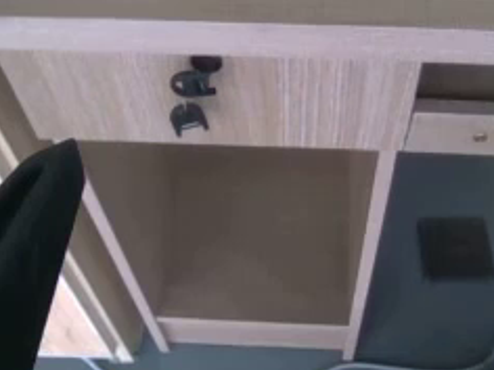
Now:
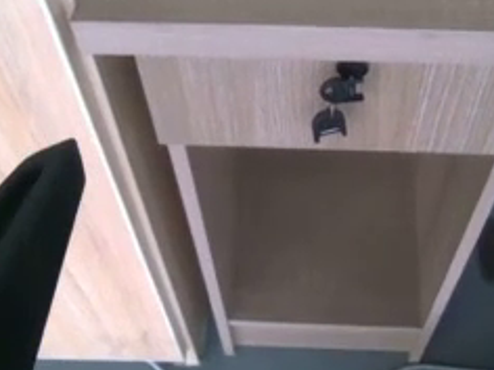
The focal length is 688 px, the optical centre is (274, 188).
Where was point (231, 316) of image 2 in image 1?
[158, 313]
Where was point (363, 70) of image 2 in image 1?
[216, 64]
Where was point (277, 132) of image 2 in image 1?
[150, 126]
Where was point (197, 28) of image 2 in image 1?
[39, 21]
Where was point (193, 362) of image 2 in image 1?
[126, 359]
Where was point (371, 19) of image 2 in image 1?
[210, 13]
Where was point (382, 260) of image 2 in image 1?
[309, 257]
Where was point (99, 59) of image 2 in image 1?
out of view
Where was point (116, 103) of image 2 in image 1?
out of view
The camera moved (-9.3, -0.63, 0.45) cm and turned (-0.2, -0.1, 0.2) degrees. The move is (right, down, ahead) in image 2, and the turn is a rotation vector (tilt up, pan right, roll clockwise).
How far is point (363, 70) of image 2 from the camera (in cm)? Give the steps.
Match in image 1: (216, 64)
Lens distortion: small
Corrected for the turn = (216, 64) rotated by (0.2, 0.1, -0.2) degrees = (217, 62)
Parallax in x = 217 - 363 = -146 px
Pixels from centre = 217 - 274 = -57 px
Depth = (focal length · move right - pixels from centre · move ahead) / parallax = (688 · (-9.3) - (-57) · 0.45) / (-146) = (-6398.4 - (-25.65)) / (-146) = -6372.75 / (-146) = 43.6 cm
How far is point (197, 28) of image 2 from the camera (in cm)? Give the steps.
Match in image 1: (39, 21)
Lens distortion: small
Corrected for the turn = (39, 21) rotated by (0.2, 0.1, -0.2) degrees = (40, 19)
Parallax in x = 40 - 197 = -157 px
Pixels from centre = 40 - 274 = -234 px
Depth = (focal length · move right - pixels from centre · move ahead) / parallax = (688 · (-9.3) - (-234) · 0.45) / (-157) = (-6398.4 - (-105.3)) / (-157) = -6293.1 / (-157) = 40.1 cm
